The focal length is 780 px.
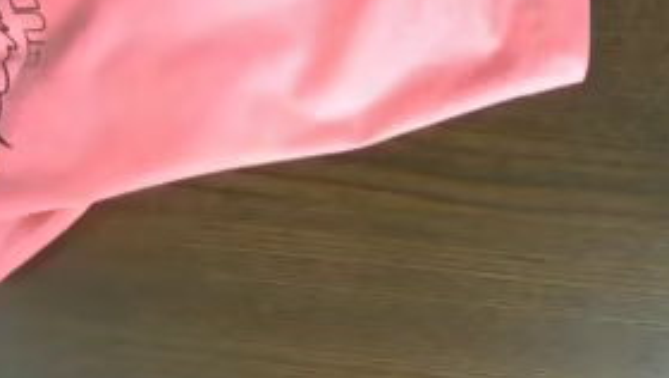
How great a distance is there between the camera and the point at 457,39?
0.298m

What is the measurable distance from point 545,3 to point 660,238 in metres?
0.098

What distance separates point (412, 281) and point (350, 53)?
91mm

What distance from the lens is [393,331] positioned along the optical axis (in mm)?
311

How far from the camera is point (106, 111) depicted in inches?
12.69

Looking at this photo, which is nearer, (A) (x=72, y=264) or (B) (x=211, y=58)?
(B) (x=211, y=58)

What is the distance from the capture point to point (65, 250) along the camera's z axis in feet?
1.108

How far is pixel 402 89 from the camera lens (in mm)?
301

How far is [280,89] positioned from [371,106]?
0.118ft

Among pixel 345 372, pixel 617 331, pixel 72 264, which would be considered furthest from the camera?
pixel 72 264

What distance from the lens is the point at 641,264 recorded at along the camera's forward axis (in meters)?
0.291

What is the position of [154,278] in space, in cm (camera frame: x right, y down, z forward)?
(-7.5, 3.8, 33.0)

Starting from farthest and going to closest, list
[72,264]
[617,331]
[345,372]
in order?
[72,264], [345,372], [617,331]

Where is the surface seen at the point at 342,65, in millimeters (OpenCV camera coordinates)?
(4, -46, 302)

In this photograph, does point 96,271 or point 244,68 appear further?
point 96,271

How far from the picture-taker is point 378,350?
0.313m

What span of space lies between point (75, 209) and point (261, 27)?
0.361 feet

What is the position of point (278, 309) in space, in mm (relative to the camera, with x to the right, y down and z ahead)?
(-23, 50, 320)

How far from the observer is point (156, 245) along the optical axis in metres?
0.329

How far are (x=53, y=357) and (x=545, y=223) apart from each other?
21.8cm

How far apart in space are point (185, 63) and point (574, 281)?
174 millimetres

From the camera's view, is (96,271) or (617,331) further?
(96,271)

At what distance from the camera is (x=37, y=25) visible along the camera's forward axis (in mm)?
331
